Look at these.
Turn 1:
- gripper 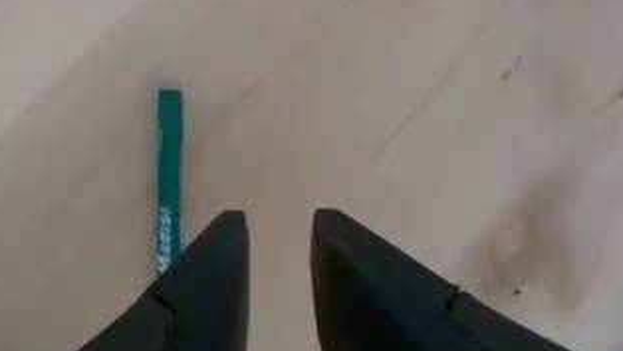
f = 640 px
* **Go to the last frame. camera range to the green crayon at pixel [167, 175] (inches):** 8.3
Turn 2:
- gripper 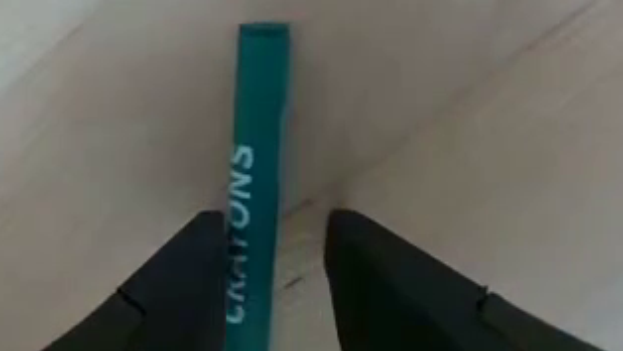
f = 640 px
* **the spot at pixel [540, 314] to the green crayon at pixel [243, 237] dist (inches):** 2.0
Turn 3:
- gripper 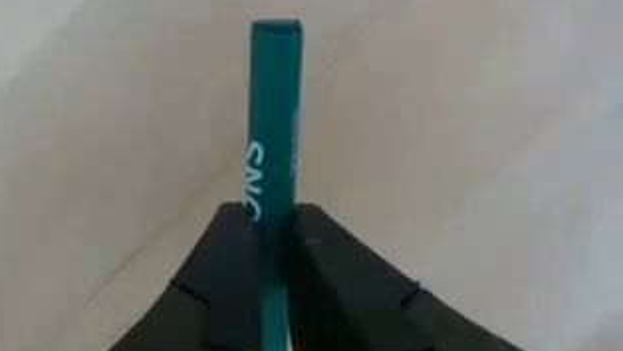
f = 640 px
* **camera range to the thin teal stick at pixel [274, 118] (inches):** 3.9
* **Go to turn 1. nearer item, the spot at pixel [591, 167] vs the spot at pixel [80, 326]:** spot at pixel [80, 326]
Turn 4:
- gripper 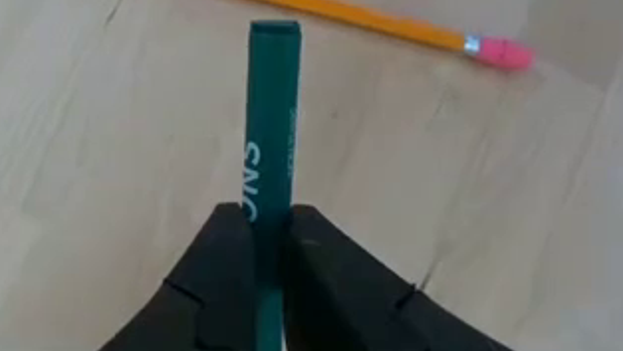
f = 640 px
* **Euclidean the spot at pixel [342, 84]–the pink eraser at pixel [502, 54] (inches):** 2.8
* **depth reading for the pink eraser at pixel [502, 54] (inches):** 11.5
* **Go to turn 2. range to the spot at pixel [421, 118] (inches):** 4.0
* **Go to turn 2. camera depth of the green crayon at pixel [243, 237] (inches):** 4.0
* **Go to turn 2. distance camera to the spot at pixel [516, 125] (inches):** 4.0
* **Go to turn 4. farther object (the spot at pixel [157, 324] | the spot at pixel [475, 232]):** spot at pixel [475, 232]
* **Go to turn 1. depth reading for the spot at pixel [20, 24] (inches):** 7.7
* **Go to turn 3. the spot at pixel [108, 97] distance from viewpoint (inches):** 5.4
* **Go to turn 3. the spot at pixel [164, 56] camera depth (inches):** 5.4
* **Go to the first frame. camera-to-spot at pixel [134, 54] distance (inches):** 8.1
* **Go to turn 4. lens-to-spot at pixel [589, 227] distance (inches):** 11.8
